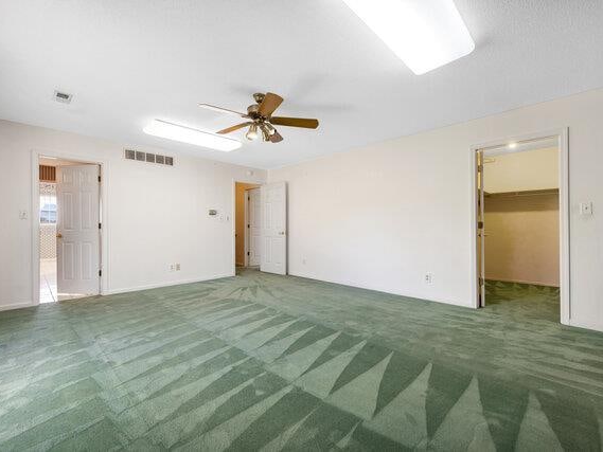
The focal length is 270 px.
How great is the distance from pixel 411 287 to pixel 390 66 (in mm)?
3128

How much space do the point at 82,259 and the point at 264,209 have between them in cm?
368

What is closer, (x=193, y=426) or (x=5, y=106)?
(x=193, y=426)

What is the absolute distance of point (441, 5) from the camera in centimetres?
165

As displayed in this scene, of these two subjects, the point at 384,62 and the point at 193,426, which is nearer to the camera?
the point at 193,426

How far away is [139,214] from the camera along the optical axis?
4.64 m

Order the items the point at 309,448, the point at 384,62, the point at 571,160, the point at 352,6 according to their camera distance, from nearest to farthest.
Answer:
the point at 309,448, the point at 352,6, the point at 384,62, the point at 571,160

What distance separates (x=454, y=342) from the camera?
2.55 m

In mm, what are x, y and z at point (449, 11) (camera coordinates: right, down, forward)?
(941, -1364, 1696)

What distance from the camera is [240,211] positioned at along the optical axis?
7990mm

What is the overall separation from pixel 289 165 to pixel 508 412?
543 cm

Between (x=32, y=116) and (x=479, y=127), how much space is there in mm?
5848

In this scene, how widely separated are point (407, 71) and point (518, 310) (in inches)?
129

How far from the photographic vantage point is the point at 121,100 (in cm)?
296

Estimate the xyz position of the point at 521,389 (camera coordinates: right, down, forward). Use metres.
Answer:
(1.50, 1.11, 1.82)

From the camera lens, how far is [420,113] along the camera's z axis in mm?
3376

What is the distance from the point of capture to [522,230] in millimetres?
5194

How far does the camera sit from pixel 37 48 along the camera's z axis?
2.08 meters

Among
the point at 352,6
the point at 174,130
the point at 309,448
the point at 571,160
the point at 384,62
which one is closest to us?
the point at 309,448

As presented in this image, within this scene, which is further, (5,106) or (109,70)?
(5,106)

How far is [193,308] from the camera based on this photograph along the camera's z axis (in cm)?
357

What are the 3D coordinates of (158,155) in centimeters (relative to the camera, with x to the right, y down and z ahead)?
(-262, -130, 485)

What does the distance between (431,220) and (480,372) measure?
2340mm
